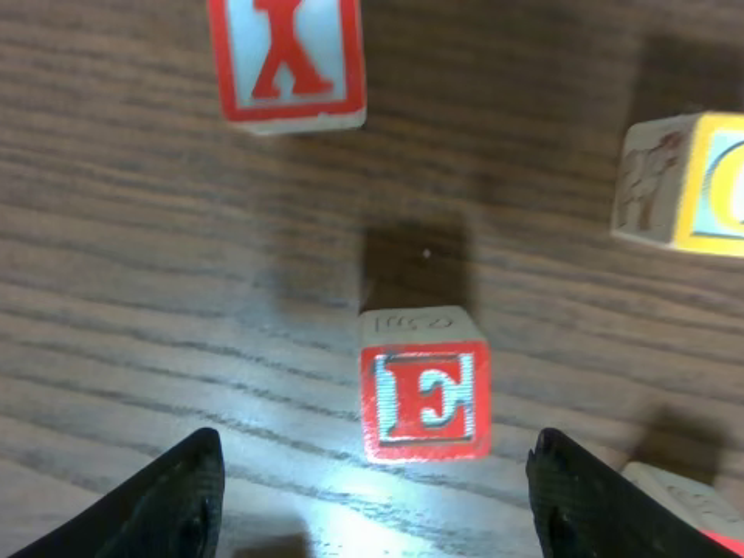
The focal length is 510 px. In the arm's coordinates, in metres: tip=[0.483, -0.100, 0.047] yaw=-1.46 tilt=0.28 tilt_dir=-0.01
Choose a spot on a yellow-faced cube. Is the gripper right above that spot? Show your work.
Yellow-faced cube: at (719, 169)
Where the gripper would land: (363, 406)
Offset right in the picture ≈ 0.076 m
Offset up in the picture ≈ 0.055 m
Picture right, in the arm's axes = (cos(yaw), sin(yaw)) = (cos(-1.46), sin(-1.46)) = (0.111, -0.994)
Picture up, in the arm's axes = (-sin(yaw), cos(yaw)) = (0.994, 0.111)
Move = offset right * picture right + offset up * picture up = 0.076 * (0.111, -0.994) + 0.055 * (0.994, 0.111) = (0.063, -0.069) m
Goal = tip + move = (0.483, -0.100) + (0.063, -0.069) = (0.546, -0.169) m
Length of the move = sqrt(0.063^2 + (-0.069)^2) = 0.093 m
Lined up (within 0.02 m)? 0.093 >= 0.02, so no
